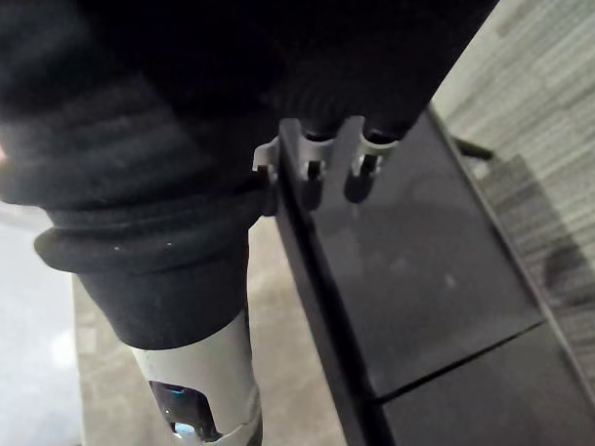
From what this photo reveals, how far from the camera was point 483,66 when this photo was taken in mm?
692

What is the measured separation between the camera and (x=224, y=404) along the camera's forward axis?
8.1 centimetres

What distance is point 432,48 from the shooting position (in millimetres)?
72

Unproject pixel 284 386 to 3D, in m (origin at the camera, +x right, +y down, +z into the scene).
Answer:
(-0.010, 0.134, 0.235)

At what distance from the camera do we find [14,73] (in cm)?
3.5

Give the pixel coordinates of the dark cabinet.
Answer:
[422,285]

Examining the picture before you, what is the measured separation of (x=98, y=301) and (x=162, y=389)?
0.03 meters

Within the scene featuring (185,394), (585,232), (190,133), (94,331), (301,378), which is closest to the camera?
(190,133)

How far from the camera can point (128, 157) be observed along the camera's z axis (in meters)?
0.04

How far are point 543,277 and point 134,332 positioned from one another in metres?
0.77

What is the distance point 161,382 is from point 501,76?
2.736 feet

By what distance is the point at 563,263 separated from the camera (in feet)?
1.91

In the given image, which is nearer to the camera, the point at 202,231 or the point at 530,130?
the point at 202,231

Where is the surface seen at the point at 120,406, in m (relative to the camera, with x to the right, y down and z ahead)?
(-0.115, 0.120, 0.183)

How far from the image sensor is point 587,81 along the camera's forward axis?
0.54m

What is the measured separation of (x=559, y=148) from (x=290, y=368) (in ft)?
2.17

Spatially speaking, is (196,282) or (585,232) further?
(585,232)

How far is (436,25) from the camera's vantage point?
0.07m
